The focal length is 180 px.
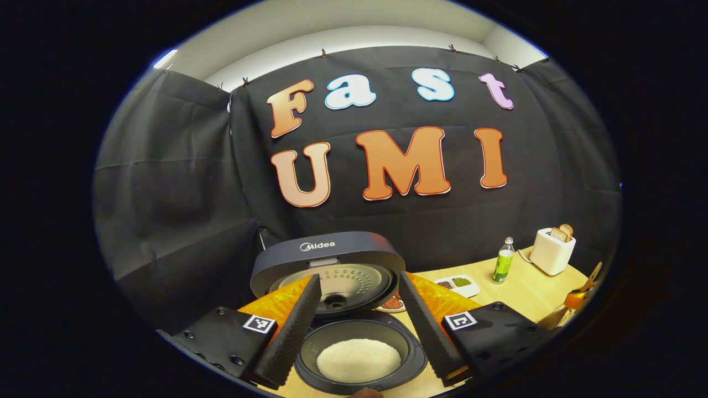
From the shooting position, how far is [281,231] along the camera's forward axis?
960 mm

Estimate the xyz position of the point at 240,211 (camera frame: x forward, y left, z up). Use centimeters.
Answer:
(82.8, 62.8, -6.8)

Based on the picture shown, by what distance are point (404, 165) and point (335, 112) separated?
1.347ft

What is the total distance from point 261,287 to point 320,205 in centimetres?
62.8

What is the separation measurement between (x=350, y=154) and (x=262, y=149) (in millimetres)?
529

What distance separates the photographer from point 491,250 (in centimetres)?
59.7

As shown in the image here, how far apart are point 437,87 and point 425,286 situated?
0.85 metres

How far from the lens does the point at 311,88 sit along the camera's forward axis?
0.71 meters

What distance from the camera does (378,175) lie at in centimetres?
68.0

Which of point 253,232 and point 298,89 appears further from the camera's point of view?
point 253,232

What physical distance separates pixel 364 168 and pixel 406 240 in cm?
38.5

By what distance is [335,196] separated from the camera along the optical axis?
2.492ft

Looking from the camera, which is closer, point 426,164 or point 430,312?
point 430,312

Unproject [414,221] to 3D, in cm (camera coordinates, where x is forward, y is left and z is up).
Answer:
(68.3, -24.3, -9.4)

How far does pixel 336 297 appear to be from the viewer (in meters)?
0.27

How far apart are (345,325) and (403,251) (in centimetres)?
50.8

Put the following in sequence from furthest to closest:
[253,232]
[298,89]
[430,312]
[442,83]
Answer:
1. [253,232]
2. [298,89]
3. [442,83]
4. [430,312]

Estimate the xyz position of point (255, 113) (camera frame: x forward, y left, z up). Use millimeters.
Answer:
(804, 592, 596)

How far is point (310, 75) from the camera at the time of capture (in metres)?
0.70

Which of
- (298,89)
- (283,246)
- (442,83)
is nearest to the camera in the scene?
(283,246)

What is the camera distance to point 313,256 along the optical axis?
17.2cm

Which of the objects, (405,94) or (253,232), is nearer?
(405,94)

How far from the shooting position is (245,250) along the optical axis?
0.79 meters
